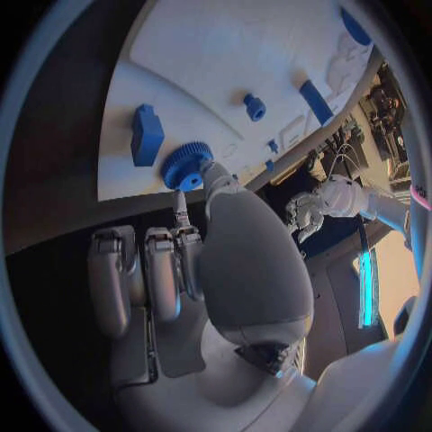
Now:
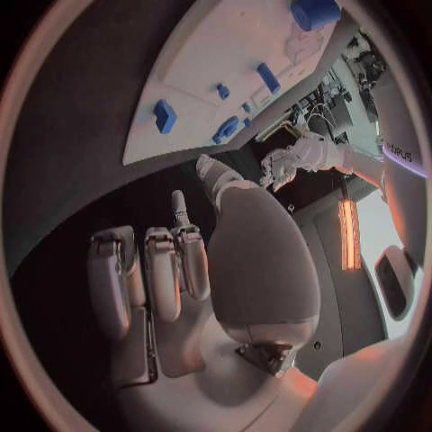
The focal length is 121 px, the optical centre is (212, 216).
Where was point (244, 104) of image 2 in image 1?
[271, 142]
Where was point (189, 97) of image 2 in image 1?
[197, 110]
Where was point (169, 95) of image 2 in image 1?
[158, 100]
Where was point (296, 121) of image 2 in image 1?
[312, 166]
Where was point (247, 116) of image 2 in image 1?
[271, 157]
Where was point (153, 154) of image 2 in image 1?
[145, 191]
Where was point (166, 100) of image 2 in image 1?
[152, 107]
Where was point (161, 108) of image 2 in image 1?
[138, 116]
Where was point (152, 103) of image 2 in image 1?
[129, 108]
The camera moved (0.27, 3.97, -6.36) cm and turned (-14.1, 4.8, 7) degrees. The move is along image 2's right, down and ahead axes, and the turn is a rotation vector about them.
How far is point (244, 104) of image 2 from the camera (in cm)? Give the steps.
Match in image 1: (271, 142)
Lens distortion: too large to triangulate
Depth ~ 22.4 cm
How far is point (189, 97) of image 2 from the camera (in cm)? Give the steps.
Match in image 1: (197, 110)
Lens distortion: too large to triangulate
Depth ~ 12.3 cm
